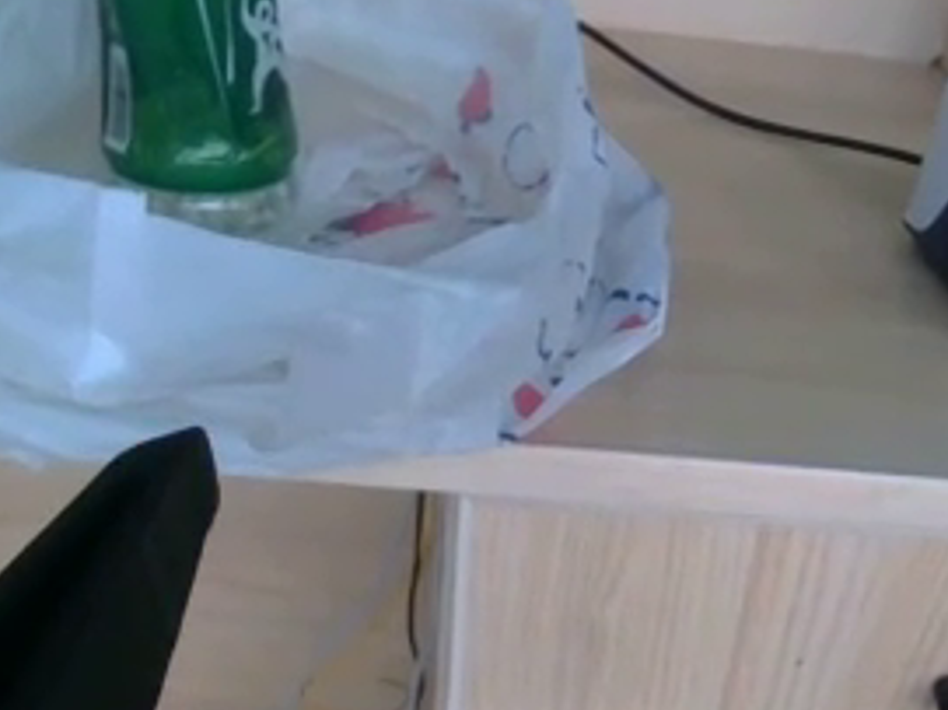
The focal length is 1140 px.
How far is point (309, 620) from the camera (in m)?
0.887
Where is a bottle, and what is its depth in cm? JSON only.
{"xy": [201, 120], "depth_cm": 38.9}
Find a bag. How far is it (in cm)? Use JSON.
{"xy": [323, 351], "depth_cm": 26.0}
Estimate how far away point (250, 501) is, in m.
0.831
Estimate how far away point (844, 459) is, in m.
0.320
